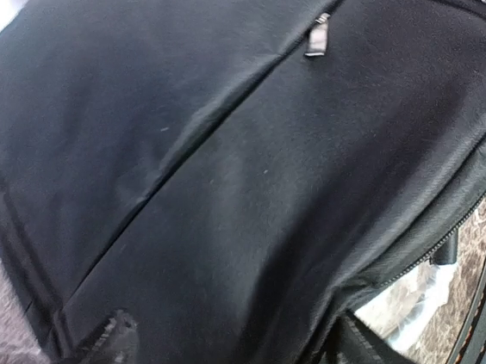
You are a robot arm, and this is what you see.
Is the gripper's aim off the bag at (185, 173) by no more than 5.1 cm? Reply YES or NO.
YES

How much further along its pointing direction must the tool tip go to reach the level of the bag at (185, 173)? I need it in centimeters.
7.2 cm

